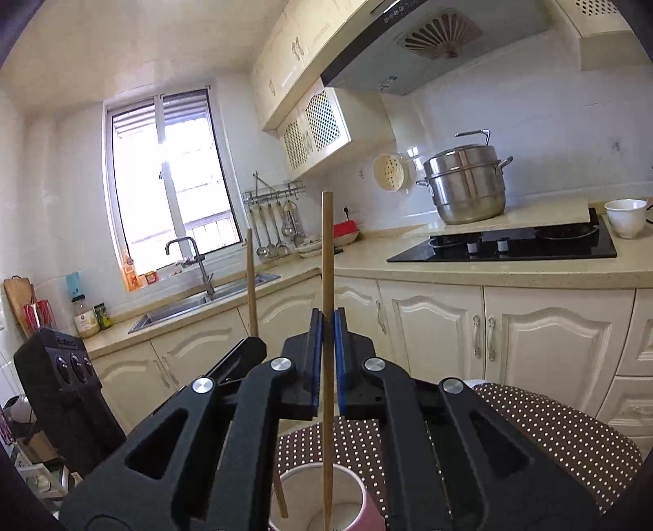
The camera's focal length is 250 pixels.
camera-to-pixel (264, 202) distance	1.6 metres
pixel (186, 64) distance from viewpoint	1.2 metres
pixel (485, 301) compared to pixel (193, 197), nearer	pixel (485, 301)
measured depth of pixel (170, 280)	1.3 metres
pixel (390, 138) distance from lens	1.2 metres
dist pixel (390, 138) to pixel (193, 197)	1.3 metres
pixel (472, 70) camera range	0.7 metres
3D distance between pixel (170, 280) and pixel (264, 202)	0.8 metres
